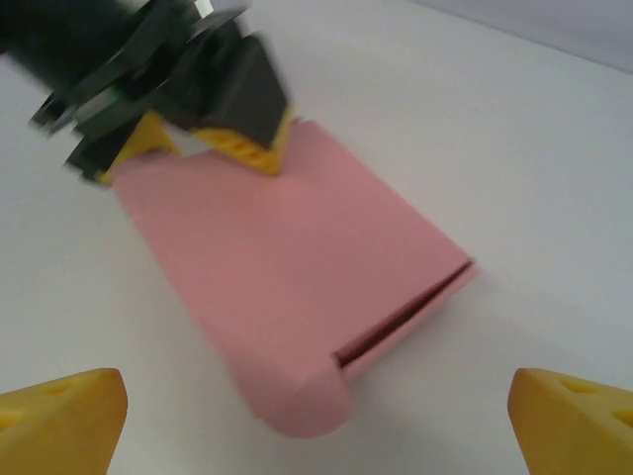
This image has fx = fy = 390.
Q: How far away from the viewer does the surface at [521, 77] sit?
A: Around 39.0 cm.
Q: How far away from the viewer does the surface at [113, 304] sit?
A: Around 21.9 cm.
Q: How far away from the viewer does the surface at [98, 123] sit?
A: Around 16.9 cm.
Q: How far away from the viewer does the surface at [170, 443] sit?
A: Around 17.8 cm.
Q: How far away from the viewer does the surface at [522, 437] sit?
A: Around 8.9 cm.
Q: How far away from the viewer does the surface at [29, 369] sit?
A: Around 19.5 cm.
